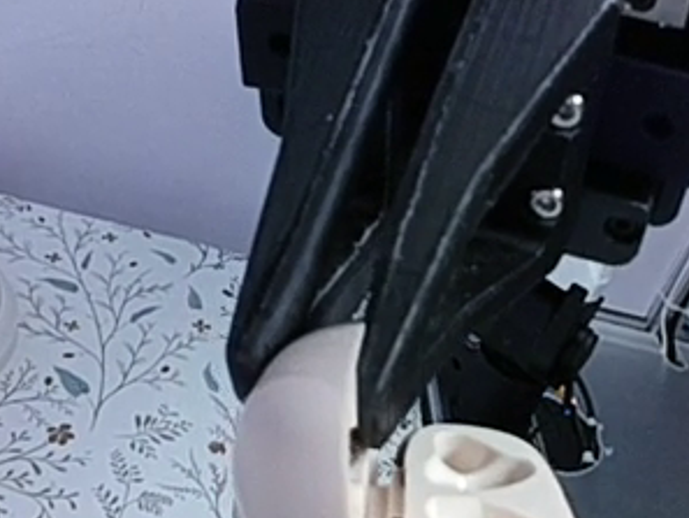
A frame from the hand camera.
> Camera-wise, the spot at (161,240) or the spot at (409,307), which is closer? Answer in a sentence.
The nearer to the camera, of the spot at (161,240) and the spot at (409,307), is the spot at (409,307).
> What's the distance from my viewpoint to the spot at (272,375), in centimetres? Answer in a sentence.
Judging by eye, the spot at (272,375) is 8.5 cm from the camera.
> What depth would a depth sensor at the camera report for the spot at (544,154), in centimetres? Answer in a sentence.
In camera coordinates, the spot at (544,154) has a depth of 13.3 cm.
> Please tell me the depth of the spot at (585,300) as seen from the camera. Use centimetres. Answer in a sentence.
The estimated depth of the spot at (585,300) from the camera is 50.7 cm.
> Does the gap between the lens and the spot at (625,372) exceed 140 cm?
No.
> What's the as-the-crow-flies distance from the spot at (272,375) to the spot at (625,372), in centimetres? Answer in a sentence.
As the crow flies, the spot at (272,375) to the spot at (625,372) is 71.4 cm.
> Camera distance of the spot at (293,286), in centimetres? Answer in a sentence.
The spot at (293,286) appears at a camera distance of 10.1 cm.
